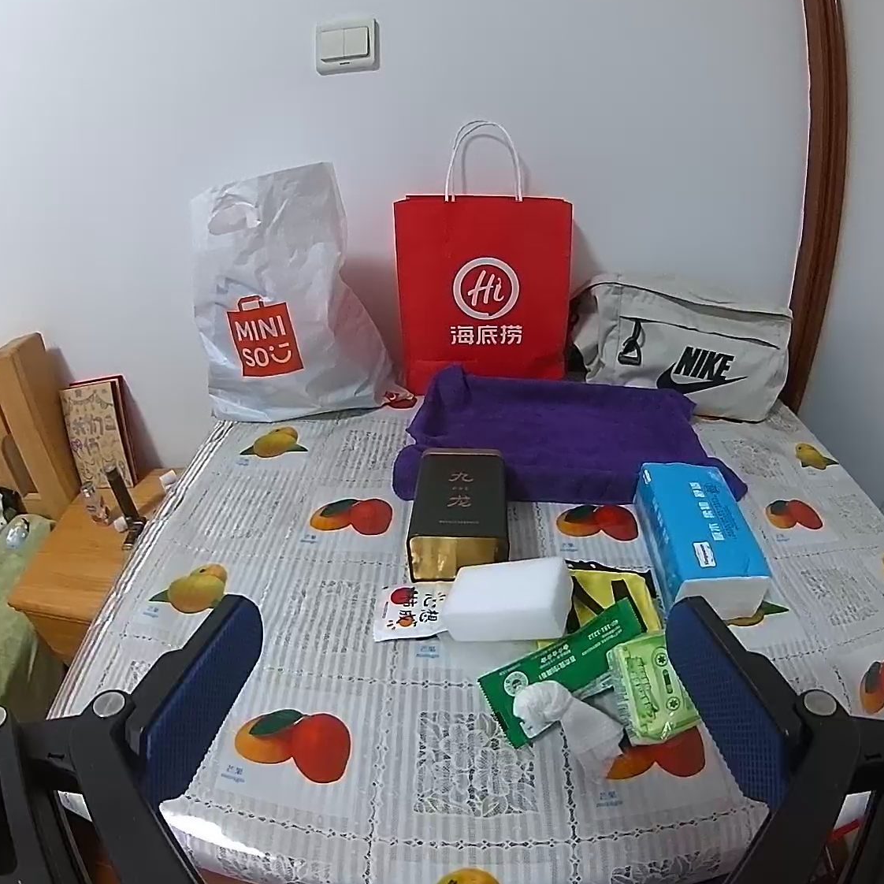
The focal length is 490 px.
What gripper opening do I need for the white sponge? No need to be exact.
5 centimetres.
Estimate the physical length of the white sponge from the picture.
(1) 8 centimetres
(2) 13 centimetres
(1) 8 centimetres
